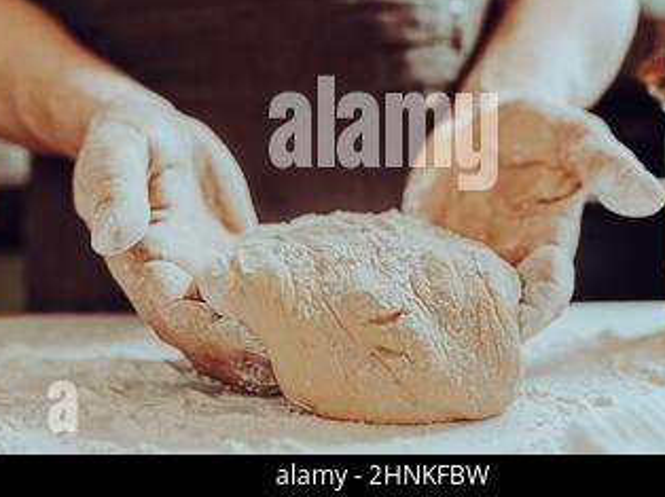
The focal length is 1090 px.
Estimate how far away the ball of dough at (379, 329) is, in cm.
54.7
